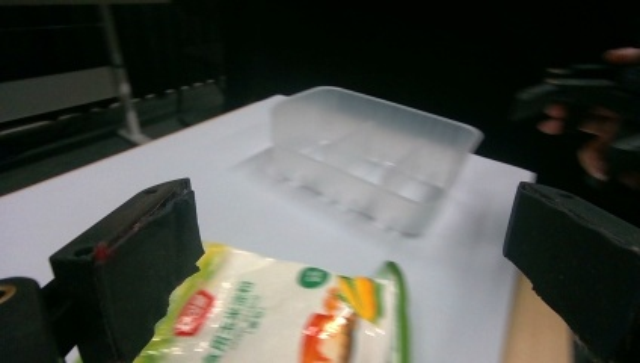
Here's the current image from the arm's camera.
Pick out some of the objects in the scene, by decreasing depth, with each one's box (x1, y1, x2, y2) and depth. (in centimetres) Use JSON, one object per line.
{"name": "clear plastic container", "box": [270, 86, 483, 234], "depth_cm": 48.6}
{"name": "plastic food package", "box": [136, 244, 409, 363], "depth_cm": 24.7}

